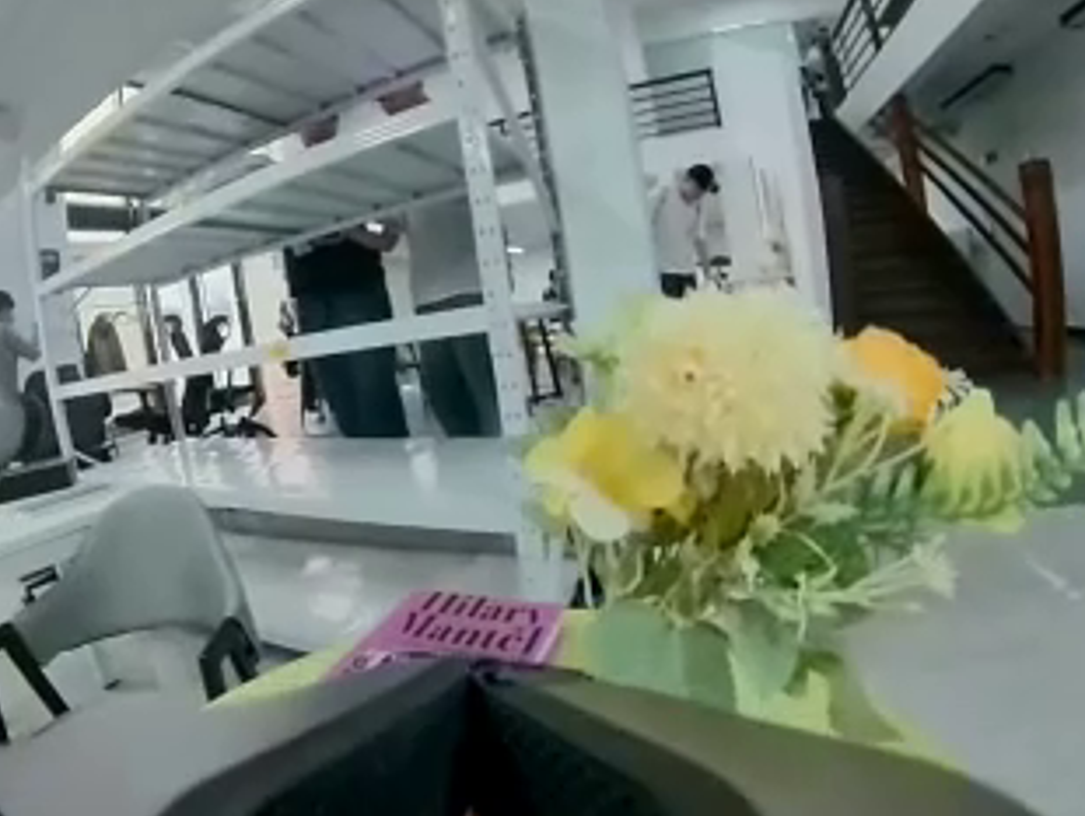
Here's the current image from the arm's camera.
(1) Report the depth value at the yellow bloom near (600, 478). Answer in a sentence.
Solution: In camera coordinates, the yellow bloom near (600, 478) has a depth of 155 millimeters.
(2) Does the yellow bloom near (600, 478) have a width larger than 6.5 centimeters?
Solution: no
